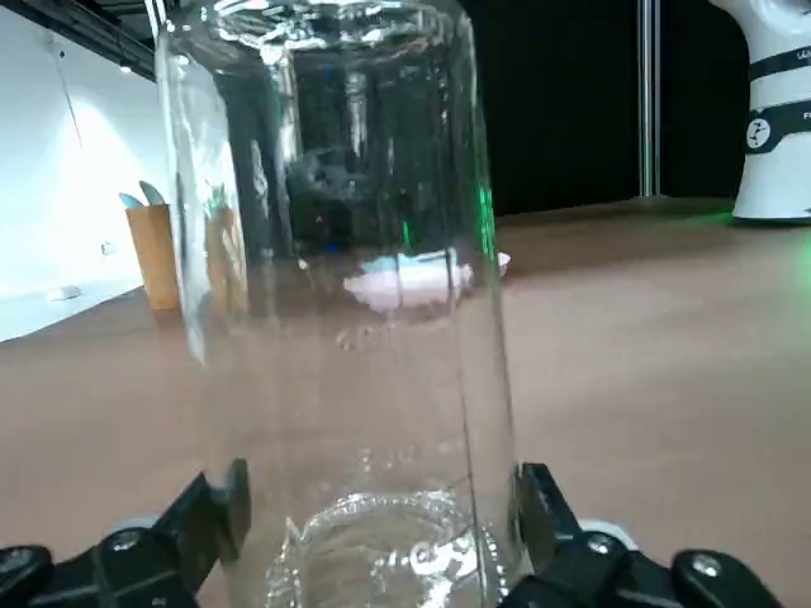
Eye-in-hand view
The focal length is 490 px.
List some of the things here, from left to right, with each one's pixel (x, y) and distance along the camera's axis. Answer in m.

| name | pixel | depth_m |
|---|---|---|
| wooden utensil holder | [150, 226] | 0.589 |
| pink and white object | [385, 284] | 0.107 |

